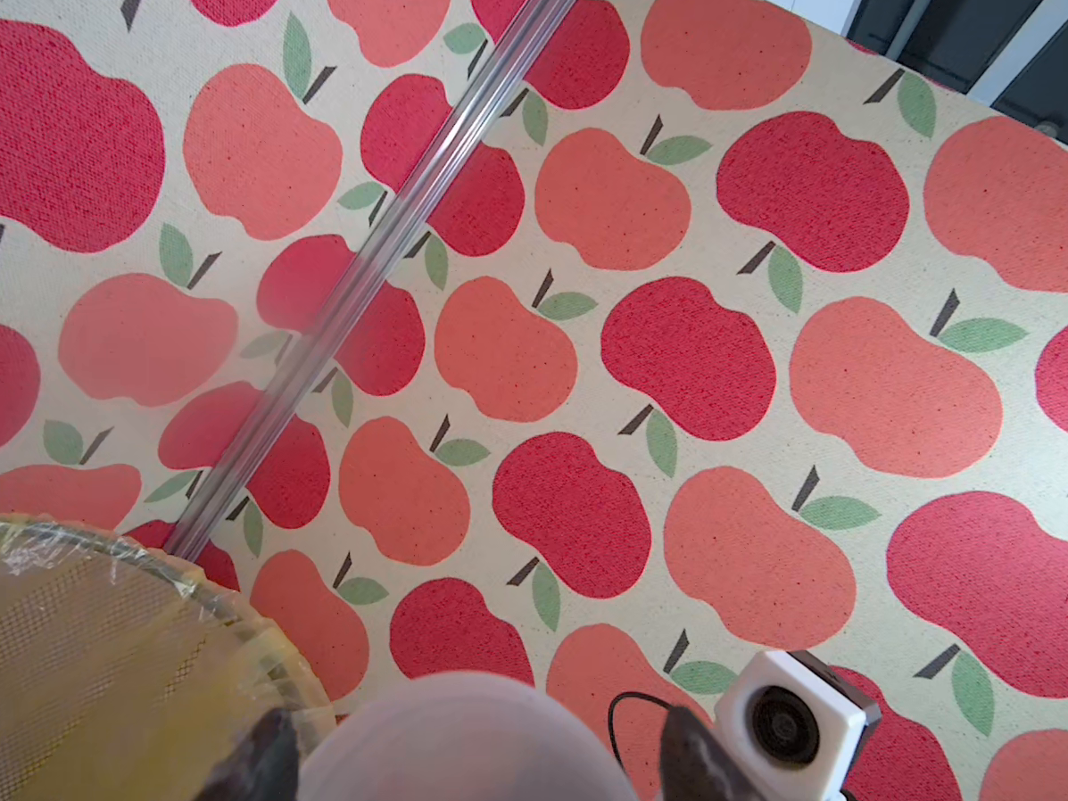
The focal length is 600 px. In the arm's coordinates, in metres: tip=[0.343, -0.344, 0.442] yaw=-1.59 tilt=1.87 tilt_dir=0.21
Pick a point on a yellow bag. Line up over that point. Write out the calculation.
Yellow bag: at (6, 536)
Where the gripper would land: (481, 735)
Gap right in the image ≈ -0.165 m
Gap up in the image ≈ 0.190 m
Image right, in the arm's axes = (cos(yaw), sin(yaw)) = (cos(-1.59), sin(-1.59)) = (-0.019, -1.000)
Image up, in the arm's axes = (-sin(yaw), cos(yaw)) = (1.000, -0.019)
Move = gap right × image right + gap up × image up = -0.165 × (-0.019, -1.000) + 0.190 × (1.000, -0.019) = (0.193, 0.161) m
Target = tip + move = (0.343, -0.344) + (0.193, 0.161) = (0.536, -0.183) m
Length of the move = √(0.193² + 0.161²) = 0.251 m
Lined up to begin with (within 0.02 m)? 0.251 ≥ 0.02, so no
